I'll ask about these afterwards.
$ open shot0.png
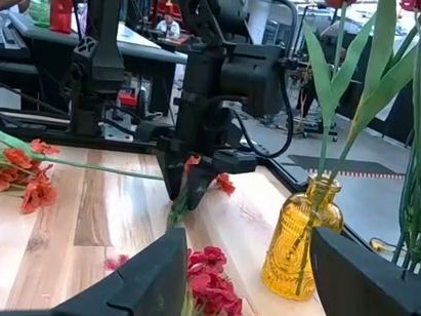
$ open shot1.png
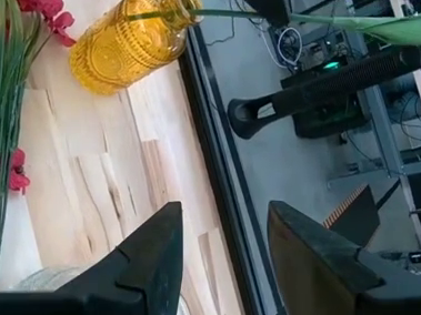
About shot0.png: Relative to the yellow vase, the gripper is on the left.
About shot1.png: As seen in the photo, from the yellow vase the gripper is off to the right.
